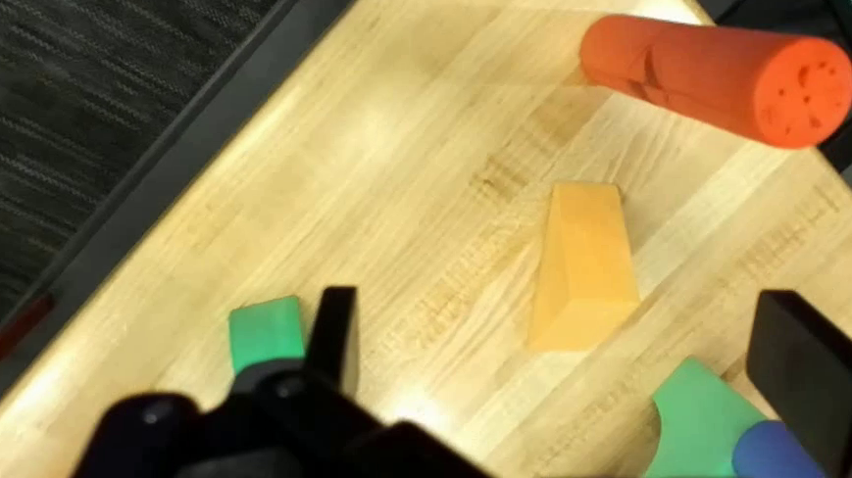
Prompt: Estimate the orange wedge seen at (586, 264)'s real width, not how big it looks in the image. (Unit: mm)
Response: 54 millimeters

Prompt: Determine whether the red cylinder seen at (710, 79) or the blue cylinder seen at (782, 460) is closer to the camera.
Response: the red cylinder

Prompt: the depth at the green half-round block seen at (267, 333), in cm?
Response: 36.8 centimeters

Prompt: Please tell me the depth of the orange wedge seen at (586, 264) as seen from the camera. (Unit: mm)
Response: 371 millimeters

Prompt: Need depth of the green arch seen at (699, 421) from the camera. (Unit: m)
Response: 0.411 meters

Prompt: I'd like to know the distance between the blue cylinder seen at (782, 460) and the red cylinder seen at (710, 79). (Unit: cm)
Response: 20.3 centimeters

